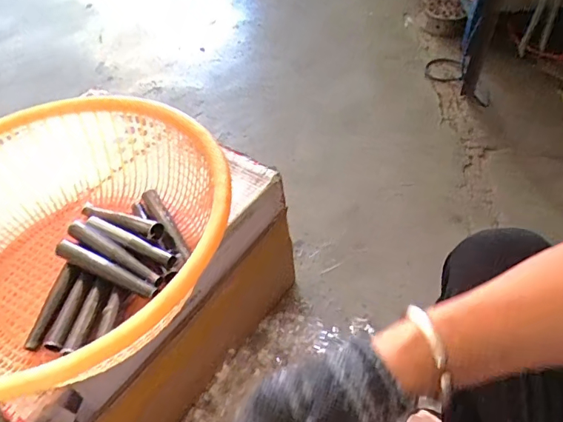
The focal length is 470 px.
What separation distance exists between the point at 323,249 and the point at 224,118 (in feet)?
1.618

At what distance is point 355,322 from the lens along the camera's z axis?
82.5 cm

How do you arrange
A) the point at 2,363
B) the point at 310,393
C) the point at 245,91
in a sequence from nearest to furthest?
the point at 310,393, the point at 2,363, the point at 245,91

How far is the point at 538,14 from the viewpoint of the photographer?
1212 millimetres

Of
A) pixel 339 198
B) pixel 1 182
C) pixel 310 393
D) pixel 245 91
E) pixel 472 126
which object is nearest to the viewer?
pixel 310 393

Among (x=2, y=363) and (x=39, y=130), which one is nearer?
(x=2, y=363)

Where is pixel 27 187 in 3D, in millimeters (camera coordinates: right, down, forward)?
(-357, -33, 656)

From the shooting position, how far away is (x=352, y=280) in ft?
2.936

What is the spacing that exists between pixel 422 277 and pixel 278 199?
1.209ft

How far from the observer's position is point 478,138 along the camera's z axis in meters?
1.159

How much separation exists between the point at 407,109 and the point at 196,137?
0.807 m

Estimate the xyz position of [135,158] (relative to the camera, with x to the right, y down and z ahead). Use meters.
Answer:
(-0.211, -0.075, 0.672)

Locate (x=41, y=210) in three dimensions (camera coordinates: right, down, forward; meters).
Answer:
(-0.345, -0.001, 0.671)

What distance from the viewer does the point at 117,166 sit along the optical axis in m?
0.682

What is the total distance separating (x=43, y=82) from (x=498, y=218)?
1.279 m

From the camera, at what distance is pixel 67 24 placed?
144.4 cm

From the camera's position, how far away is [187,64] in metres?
1.432

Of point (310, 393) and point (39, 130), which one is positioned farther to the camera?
point (39, 130)

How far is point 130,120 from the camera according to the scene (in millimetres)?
635

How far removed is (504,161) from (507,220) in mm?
171

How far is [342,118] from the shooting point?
121.2cm

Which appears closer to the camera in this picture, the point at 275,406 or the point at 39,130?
the point at 275,406

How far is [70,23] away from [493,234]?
4.771 feet
